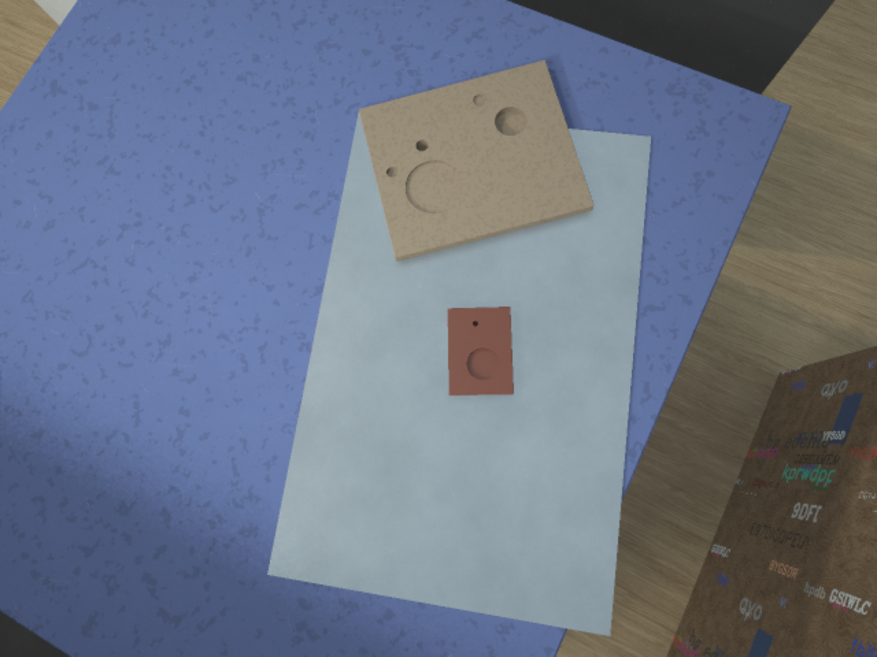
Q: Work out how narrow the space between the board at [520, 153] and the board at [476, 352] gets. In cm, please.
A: 6 centimetres.
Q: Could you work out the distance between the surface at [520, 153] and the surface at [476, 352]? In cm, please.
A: 19 centimetres.
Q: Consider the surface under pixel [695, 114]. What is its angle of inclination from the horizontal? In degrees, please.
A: 0 deg.
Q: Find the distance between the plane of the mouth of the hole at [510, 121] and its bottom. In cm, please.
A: 1 centimetre.
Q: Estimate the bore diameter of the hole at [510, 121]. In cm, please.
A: 3 centimetres.
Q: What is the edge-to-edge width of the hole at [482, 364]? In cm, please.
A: 3 centimetres.
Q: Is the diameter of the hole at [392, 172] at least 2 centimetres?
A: No.
